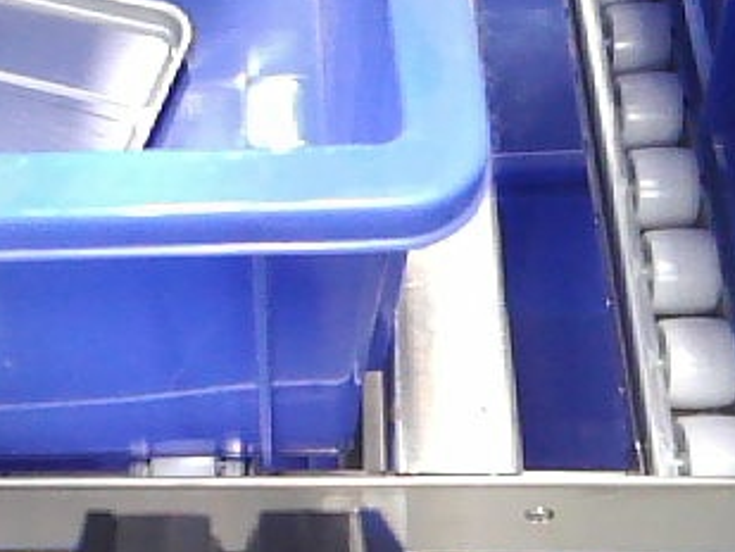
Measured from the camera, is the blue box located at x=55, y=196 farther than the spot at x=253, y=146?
No
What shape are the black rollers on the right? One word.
Cylindrical, but they're white.
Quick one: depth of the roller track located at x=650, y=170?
46.7 centimeters
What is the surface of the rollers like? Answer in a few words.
Smooth and shiny
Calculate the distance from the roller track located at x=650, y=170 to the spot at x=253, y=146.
15.1 centimeters
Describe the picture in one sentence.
A blue plastic bin holding a silvery tray-like object sits behind a metal rail, with a row of white rollers along the right side.
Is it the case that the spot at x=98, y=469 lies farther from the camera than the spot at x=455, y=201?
Yes
